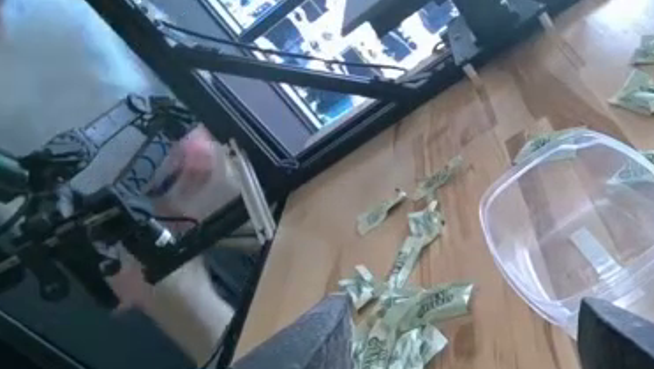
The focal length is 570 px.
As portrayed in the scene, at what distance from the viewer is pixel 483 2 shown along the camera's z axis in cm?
66.7

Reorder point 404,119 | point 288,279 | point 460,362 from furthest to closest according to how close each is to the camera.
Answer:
point 404,119 → point 288,279 → point 460,362

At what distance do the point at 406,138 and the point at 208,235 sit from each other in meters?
0.314

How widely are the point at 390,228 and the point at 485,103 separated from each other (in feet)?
0.600

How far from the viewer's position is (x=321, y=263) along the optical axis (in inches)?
22.79

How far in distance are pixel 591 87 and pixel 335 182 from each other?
340 mm

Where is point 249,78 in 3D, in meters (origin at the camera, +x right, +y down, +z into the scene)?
(-0.101, -0.143, 0.815)

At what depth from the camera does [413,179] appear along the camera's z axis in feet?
1.909

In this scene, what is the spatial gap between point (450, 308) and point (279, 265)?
0.304 m

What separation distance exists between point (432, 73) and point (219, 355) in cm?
41.4

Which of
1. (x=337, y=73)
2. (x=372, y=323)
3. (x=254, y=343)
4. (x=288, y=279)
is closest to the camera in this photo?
(x=372, y=323)

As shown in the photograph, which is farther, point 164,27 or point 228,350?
point 164,27

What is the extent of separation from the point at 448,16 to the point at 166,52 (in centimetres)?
35.6

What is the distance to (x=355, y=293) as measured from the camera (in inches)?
18.88

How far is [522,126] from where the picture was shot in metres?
0.511

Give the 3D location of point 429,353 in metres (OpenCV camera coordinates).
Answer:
(0.066, 0.108, 0.356)

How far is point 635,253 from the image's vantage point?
11.92 inches

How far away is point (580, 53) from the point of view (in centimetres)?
54.2

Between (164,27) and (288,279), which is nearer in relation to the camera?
(288,279)

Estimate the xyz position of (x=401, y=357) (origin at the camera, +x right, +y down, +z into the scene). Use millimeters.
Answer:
(49, 114, 370)

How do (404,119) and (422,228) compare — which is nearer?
(422,228)

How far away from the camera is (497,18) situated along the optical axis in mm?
673

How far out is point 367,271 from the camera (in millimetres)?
497
